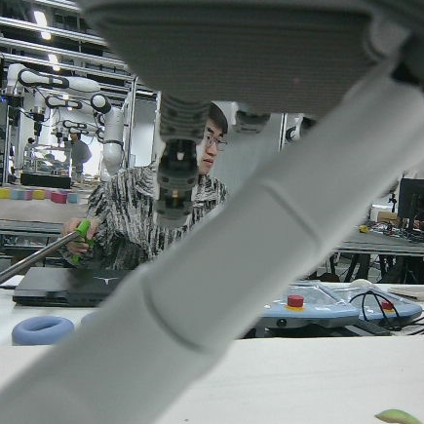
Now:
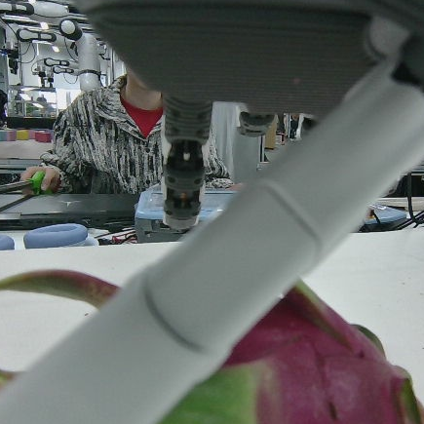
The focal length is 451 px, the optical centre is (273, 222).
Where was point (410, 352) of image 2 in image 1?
out of view
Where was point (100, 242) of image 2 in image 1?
hidden
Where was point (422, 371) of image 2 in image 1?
out of view
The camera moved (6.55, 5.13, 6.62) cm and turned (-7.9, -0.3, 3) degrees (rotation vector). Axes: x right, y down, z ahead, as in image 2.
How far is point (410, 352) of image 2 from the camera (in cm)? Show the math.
Same point in image 1: out of view, so can't triangulate
Depth ≈ 31.3 cm
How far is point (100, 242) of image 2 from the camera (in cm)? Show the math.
Same point in image 1: hidden, so can't triangulate
Depth ≈ 75.7 cm
